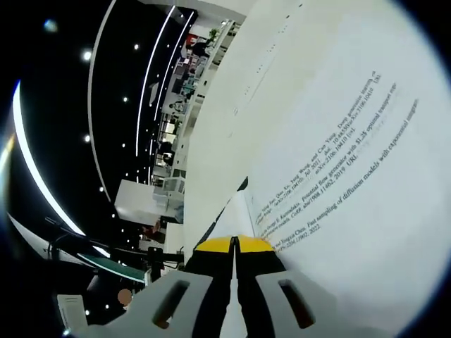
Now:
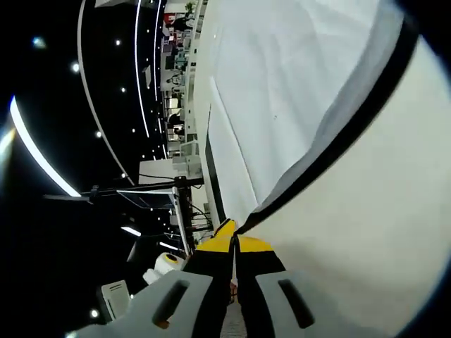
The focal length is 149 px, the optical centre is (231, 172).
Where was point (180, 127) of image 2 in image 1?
[169, 155]
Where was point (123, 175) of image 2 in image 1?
[101, 189]
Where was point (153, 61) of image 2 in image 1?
[162, 79]
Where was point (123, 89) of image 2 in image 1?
[125, 99]
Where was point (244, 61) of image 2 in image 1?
out of view
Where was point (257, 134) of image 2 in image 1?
out of view
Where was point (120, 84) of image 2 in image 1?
[124, 93]
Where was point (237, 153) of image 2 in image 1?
out of view
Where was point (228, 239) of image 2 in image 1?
on the gripper
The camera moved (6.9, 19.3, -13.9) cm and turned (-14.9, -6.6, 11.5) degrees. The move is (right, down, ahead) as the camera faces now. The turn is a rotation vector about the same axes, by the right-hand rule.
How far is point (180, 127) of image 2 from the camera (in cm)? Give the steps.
In image 1: (169, 155)
Lens distortion: too large to triangulate
Depth ≈ 457.2 cm
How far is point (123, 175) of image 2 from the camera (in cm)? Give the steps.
In image 1: (101, 189)
Lens distortion: too large to triangulate
Depth ≈ 336.4 cm
